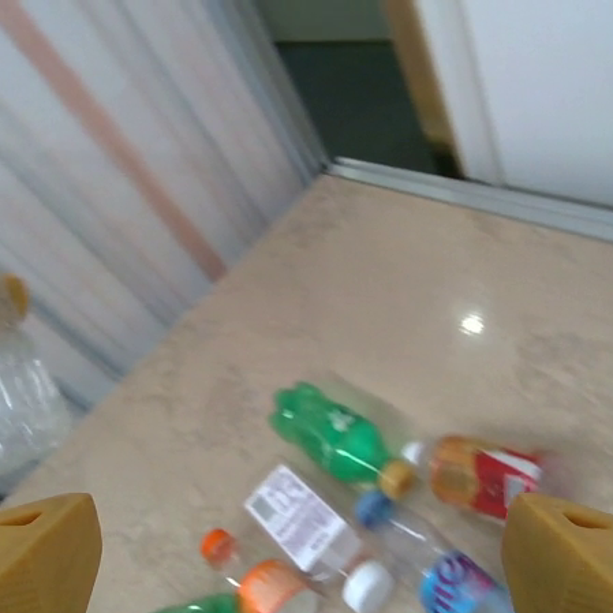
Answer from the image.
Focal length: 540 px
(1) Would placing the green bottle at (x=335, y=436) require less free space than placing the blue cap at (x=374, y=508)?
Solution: no
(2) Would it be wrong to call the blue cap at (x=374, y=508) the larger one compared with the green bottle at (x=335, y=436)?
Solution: yes
